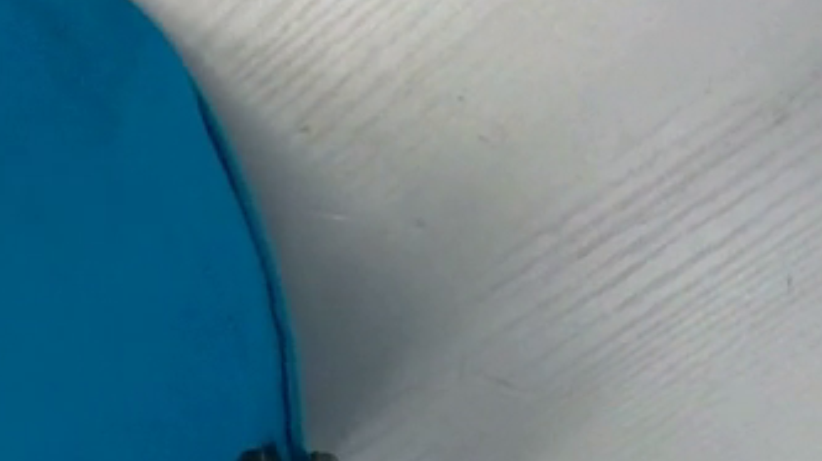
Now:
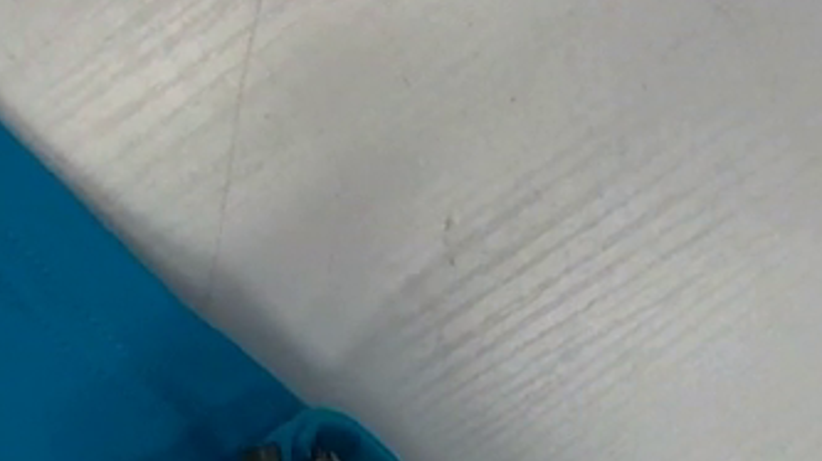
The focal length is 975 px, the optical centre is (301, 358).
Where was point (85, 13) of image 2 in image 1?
out of view
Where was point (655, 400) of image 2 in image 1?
out of view
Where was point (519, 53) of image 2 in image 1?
out of view
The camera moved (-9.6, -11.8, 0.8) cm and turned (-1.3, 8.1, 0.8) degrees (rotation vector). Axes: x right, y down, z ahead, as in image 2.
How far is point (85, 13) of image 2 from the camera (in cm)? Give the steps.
In image 1: out of view, so can't triangulate
Estimated depth ≈ 16.2 cm
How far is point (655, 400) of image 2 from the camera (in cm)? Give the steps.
In image 1: out of view, so can't triangulate
Estimated depth ≈ 18.0 cm
